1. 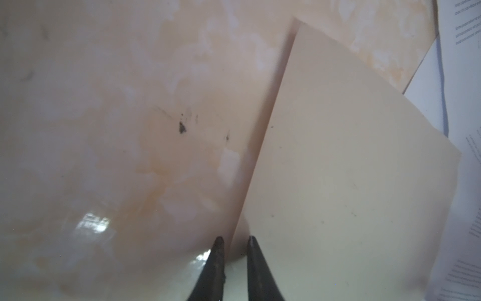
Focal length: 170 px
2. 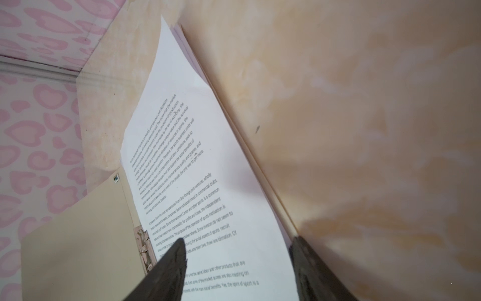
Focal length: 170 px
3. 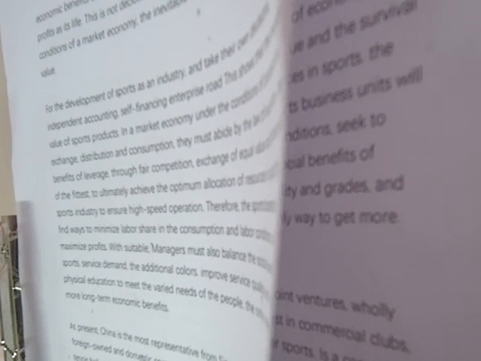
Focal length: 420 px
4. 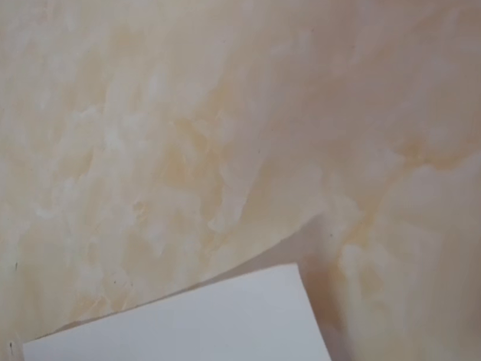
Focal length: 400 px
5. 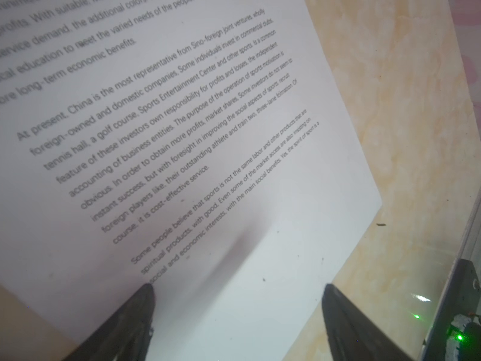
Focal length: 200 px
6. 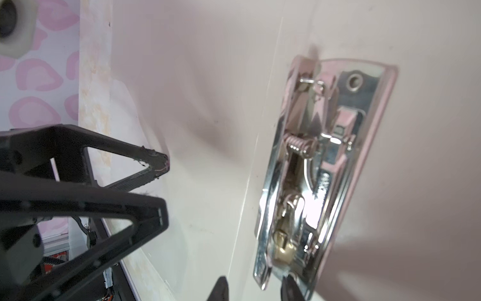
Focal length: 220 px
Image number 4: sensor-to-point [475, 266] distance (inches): 4.2
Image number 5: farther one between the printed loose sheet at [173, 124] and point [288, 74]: point [288, 74]
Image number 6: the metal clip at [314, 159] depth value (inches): 3.6
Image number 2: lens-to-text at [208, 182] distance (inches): 5.4
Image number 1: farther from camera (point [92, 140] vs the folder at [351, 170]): folder at [351, 170]
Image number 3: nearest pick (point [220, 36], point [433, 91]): point [433, 91]
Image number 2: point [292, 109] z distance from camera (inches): 3.7
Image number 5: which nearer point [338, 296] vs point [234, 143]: point [338, 296]
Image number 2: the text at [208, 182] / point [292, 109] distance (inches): 3.3
